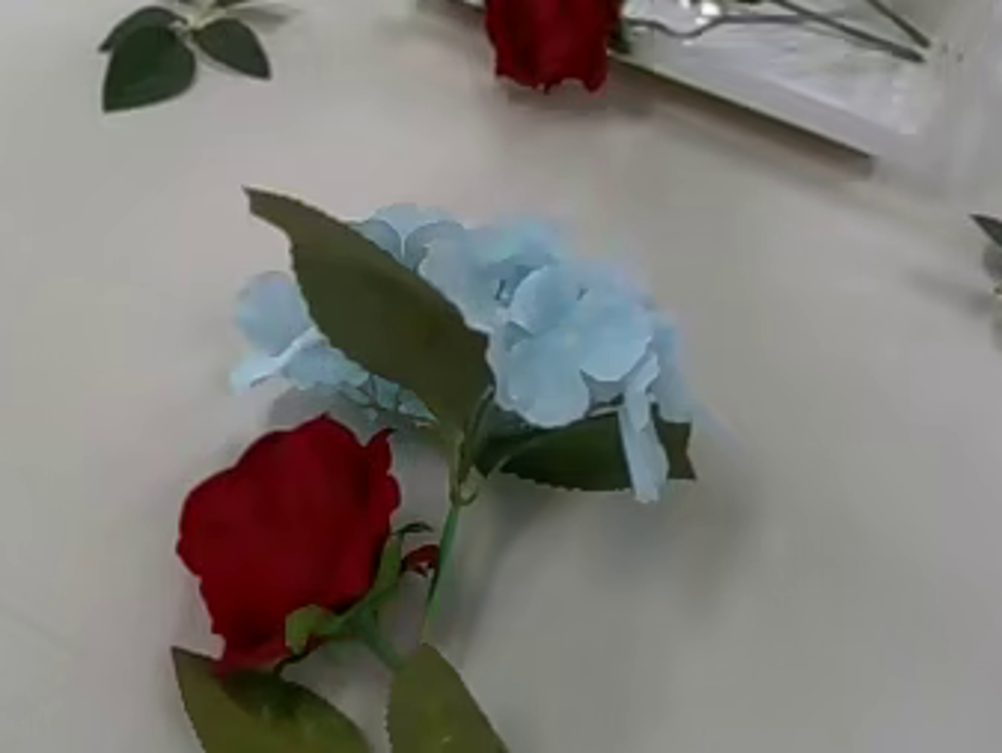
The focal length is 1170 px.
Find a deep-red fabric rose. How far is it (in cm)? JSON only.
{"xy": [319, 510], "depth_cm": 36.3}
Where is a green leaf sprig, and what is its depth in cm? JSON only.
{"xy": [150, 55], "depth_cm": 65.0}
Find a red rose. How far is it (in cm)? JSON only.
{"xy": [548, 22], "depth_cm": 64.9}
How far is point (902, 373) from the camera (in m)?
0.561
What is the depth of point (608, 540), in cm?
45.7
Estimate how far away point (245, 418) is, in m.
0.473
